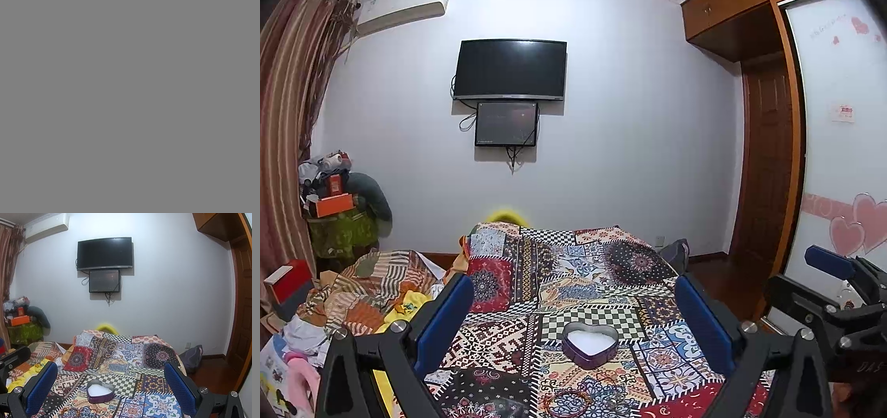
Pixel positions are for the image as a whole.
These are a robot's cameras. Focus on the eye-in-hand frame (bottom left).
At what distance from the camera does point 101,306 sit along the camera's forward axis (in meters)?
1.638

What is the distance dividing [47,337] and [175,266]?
218.4 cm

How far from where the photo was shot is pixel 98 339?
89.4cm

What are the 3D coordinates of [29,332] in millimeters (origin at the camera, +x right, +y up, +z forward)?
(-1298, -197, 1346)

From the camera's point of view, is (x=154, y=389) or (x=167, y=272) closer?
(x=154, y=389)

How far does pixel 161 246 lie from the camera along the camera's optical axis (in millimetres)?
1482

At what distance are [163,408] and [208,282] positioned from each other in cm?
180.6

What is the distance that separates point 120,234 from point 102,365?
5.330 feet

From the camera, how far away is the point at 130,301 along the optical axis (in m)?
1.614

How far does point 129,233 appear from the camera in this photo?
1.470 m

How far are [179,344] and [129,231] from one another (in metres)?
1.720

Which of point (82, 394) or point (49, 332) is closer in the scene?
point (82, 394)

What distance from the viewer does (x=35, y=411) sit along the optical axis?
0.050 metres

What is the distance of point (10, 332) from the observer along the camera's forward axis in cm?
123.6

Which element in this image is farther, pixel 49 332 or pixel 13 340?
pixel 49 332

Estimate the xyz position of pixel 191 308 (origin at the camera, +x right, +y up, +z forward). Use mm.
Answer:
(918, 118, 1593)

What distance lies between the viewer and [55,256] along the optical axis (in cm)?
153.9
